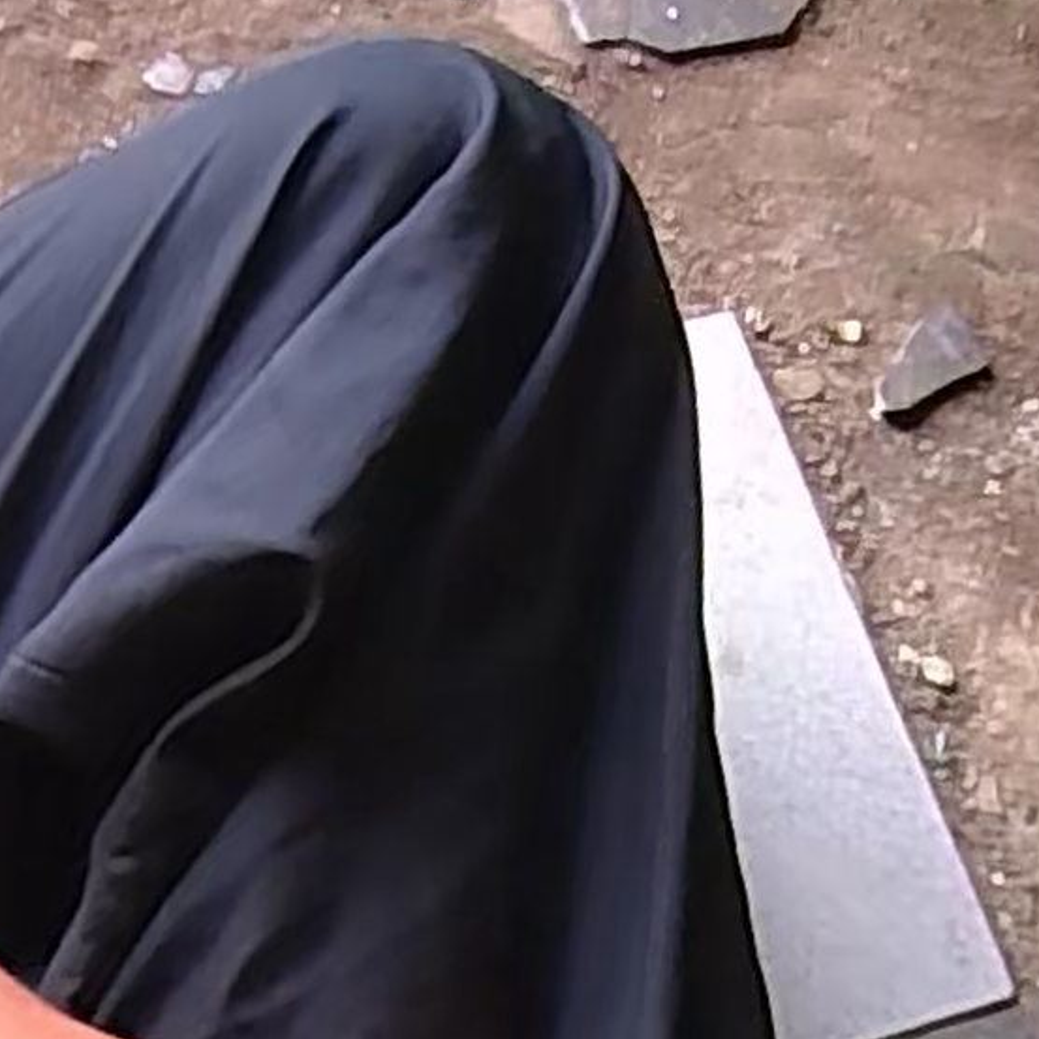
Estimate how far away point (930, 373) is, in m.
0.60
